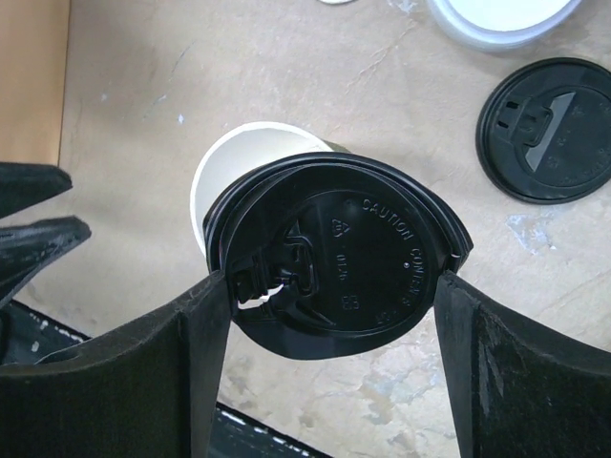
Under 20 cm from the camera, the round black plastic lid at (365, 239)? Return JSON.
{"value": true}

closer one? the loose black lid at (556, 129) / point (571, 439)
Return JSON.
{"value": "point (571, 439)"}

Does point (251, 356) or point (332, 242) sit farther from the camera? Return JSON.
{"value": "point (251, 356)"}

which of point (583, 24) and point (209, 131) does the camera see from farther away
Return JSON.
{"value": "point (209, 131)"}

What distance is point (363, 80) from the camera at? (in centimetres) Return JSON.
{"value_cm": 28.1}

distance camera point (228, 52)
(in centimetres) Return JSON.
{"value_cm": 30.7}

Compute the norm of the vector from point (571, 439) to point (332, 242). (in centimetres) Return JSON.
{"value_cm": 9.5}

